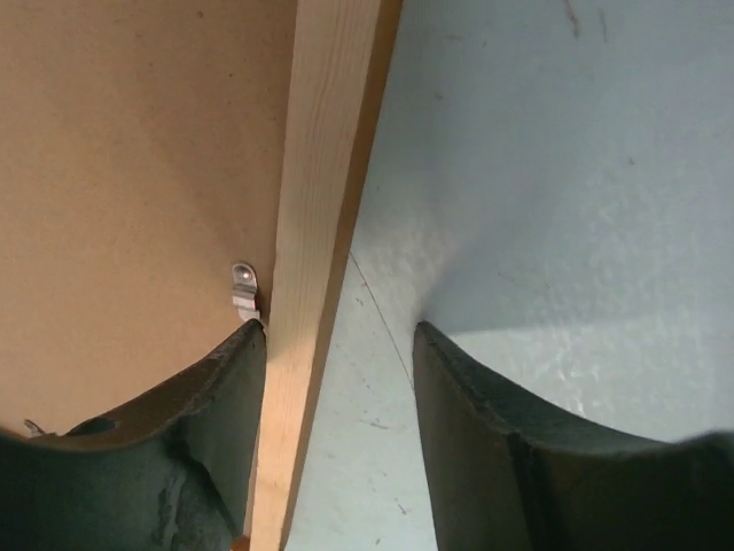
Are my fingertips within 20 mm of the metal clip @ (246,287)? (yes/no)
No
